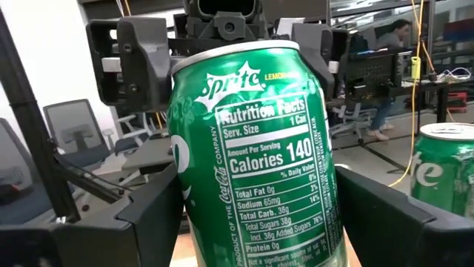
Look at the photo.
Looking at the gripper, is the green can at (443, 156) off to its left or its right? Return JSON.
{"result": "right"}
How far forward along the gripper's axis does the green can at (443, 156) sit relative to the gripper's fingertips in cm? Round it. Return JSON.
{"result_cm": 10}
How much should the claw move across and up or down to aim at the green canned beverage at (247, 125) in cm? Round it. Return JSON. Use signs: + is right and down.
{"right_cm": -1, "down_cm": -3}
